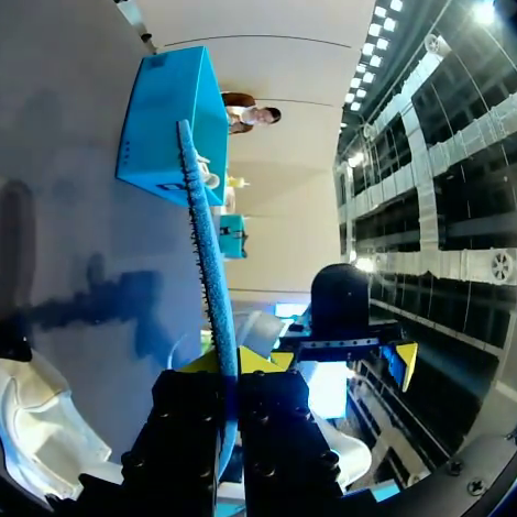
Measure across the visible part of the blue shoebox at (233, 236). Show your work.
Actual size ≈ 32.9 cm
Edges: (233, 215), (233, 257)
Size in the image = 257 - 215 = 42 px
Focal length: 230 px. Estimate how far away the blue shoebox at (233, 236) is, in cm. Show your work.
Depth = focal length · actual size / size in the image = 230 · 32.9 / 42 = 180.2 cm
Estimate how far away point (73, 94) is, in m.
0.20
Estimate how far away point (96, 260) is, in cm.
32.7
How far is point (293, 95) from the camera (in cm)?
183.3
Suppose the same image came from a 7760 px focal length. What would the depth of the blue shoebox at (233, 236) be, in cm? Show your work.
Depth = focal length · actual size / size in the image = 7760 · 32.9 / 42 = 6078.7 cm
